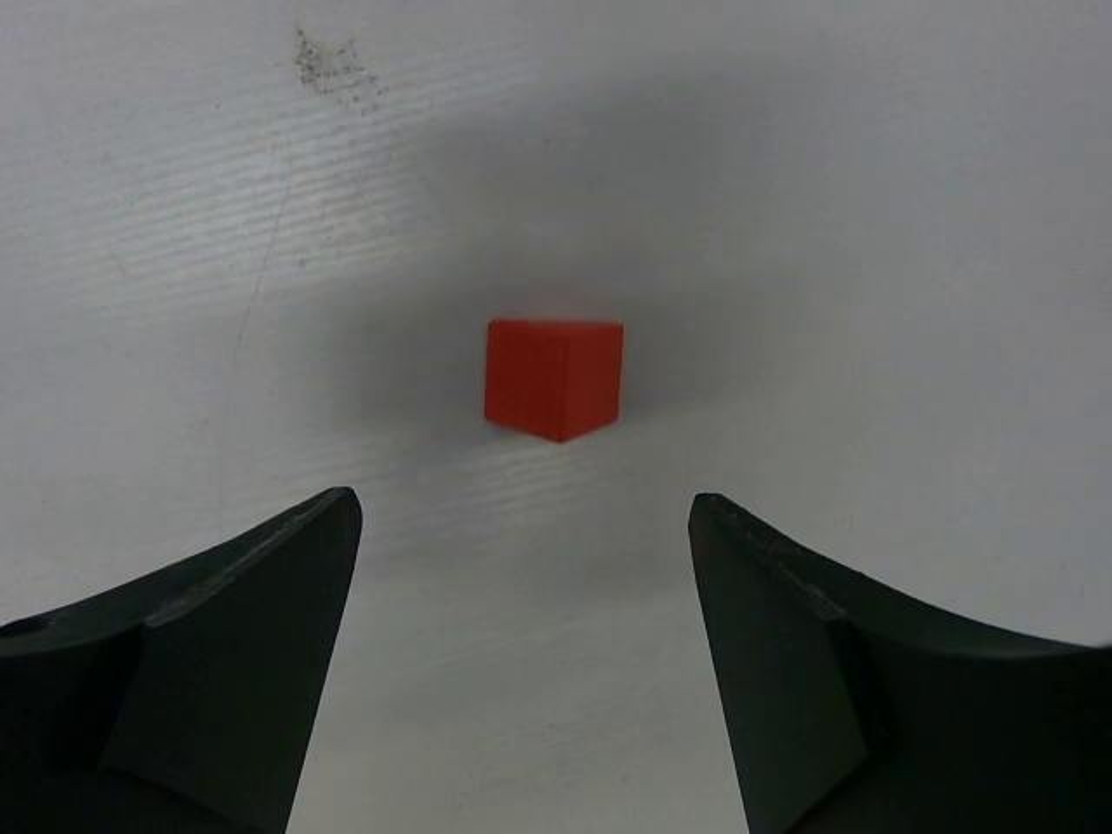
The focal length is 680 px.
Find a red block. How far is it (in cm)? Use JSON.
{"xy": [553, 372], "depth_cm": 17.6}
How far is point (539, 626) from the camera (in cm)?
22.0
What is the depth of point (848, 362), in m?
0.20
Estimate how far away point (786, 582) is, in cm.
9.4
